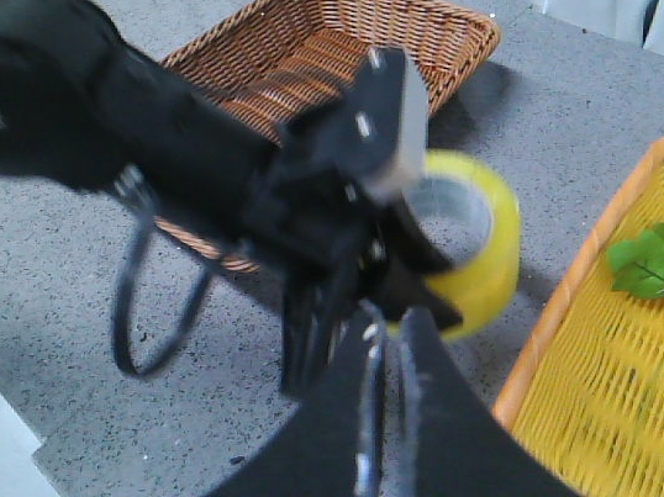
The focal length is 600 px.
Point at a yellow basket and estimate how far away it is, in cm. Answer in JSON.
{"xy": [630, 405], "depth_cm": 37.6}
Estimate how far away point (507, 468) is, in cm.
6.6
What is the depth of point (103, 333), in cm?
44.1
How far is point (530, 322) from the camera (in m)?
0.428
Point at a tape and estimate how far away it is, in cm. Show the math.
Position in the image: (459, 189)
Opposite edges: (450, 152), (490, 321)
Size in the image = √((490 - 450)² + (321 - 152)²) = 174 px
Real size ≈ 10.8 cm
Distance = focal length · real size / size in the image = 600 · 10.8 / 174 = 37.2 cm
